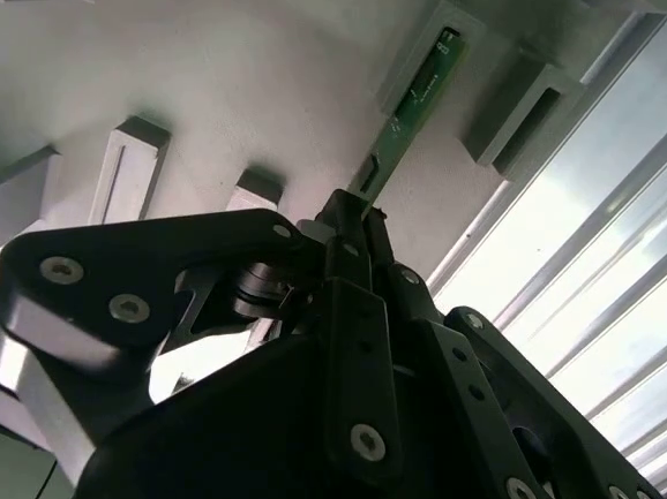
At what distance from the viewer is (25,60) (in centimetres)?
15.7

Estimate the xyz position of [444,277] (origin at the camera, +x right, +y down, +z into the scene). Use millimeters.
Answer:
(50, 12, 206)

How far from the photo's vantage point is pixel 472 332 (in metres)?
0.118

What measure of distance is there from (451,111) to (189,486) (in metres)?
0.144

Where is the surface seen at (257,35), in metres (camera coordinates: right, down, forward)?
(-0.025, -0.072, 0.151)

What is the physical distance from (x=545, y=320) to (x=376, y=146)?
12.2 centimetres

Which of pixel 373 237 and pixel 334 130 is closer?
pixel 373 237

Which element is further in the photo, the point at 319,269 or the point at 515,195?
the point at 515,195

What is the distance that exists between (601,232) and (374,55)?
0.120 m

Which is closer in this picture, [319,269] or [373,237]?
[319,269]

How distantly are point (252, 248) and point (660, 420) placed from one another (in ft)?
0.846

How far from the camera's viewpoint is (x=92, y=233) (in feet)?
0.277

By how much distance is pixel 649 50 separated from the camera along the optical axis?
15.5cm

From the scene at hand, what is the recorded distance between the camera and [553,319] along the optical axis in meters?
0.216

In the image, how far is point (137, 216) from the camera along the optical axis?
179 mm

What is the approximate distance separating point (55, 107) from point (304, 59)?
0.095 m

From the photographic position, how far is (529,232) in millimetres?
193

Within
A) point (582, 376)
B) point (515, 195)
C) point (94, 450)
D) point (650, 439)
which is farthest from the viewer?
point (650, 439)

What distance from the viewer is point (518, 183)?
18.2cm

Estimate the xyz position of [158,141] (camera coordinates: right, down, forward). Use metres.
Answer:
(-0.064, -0.040, 0.165)

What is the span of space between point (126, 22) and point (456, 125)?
119 mm

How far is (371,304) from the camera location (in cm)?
9.8

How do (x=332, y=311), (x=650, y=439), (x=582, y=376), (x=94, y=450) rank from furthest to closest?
1. (x=650, y=439)
2. (x=582, y=376)
3. (x=332, y=311)
4. (x=94, y=450)
